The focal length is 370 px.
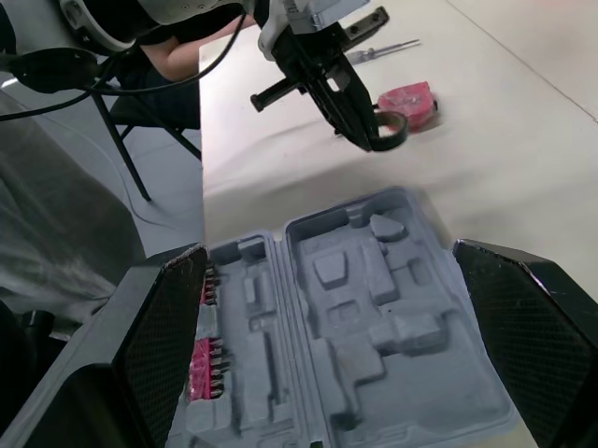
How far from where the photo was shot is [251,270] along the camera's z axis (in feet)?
1.084

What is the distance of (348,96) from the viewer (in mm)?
269

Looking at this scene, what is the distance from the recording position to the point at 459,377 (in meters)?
0.237

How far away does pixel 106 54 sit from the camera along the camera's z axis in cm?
29.7

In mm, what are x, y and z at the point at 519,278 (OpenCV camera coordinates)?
(44, 11, 73)

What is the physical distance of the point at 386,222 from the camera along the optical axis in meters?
0.314

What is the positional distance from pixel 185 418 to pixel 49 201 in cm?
55.0

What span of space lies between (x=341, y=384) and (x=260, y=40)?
0.841 ft

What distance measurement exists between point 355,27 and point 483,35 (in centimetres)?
30.3

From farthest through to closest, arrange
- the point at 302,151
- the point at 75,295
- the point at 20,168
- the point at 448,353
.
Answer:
1. the point at 75,295
2. the point at 20,168
3. the point at 302,151
4. the point at 448,353

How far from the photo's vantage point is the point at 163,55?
938 millimetres

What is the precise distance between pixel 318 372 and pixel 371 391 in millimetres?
38

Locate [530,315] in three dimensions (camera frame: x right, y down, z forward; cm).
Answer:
(4.5, 1.8, 7.0)

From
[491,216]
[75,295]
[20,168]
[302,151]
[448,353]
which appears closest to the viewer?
[448,353]

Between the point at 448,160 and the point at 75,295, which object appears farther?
the point at 75,295

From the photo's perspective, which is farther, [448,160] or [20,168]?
[20,168]

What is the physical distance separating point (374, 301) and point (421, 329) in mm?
41

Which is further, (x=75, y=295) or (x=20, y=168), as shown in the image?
(x=75, y=295)

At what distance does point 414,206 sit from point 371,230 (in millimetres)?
41

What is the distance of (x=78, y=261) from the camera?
722 mm

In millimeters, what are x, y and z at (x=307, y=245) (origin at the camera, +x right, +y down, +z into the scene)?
(6, 20, 331)

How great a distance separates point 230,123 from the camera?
1.612 feet

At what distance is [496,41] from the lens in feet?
1.492
